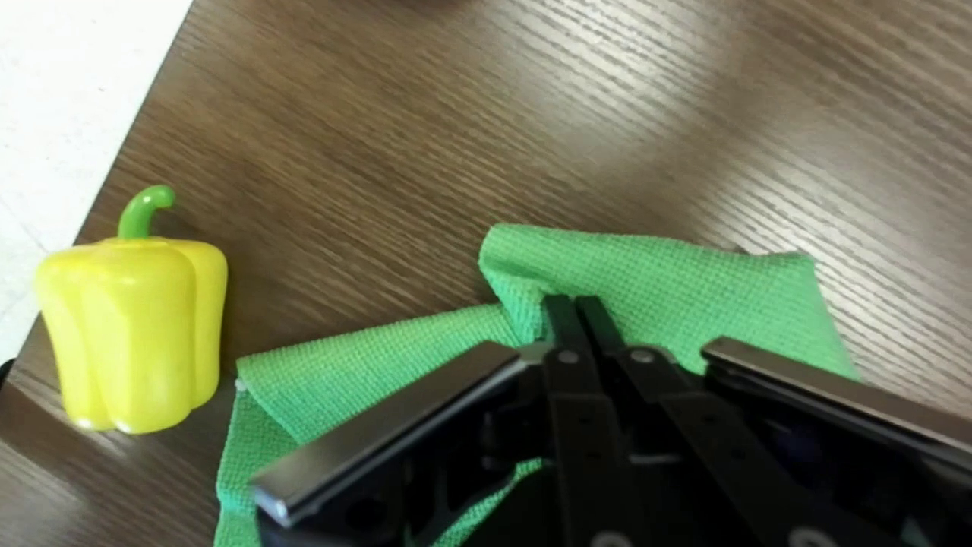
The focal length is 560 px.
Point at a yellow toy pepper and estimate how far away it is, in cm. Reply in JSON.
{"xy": [137, 334], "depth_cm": 16.1}
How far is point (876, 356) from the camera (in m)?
0.184
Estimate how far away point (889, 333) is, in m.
0.184
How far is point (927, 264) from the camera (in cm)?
18.5
